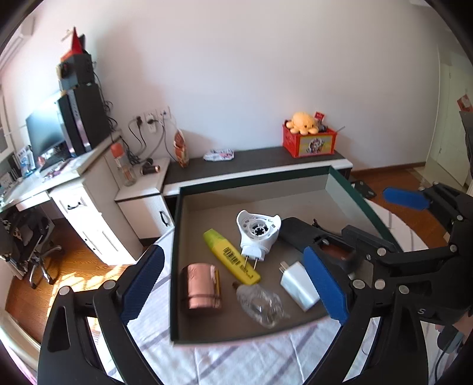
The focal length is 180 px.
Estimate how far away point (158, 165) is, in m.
1.029
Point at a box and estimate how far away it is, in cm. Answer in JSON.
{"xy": [321, 143], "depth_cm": 105.5}
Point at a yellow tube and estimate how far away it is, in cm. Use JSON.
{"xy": [222, 249], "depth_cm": 23.7}
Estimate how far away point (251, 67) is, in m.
0.914
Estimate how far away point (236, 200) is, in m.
0.322
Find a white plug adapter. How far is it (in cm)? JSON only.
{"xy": [296, 282], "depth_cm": 16.7}
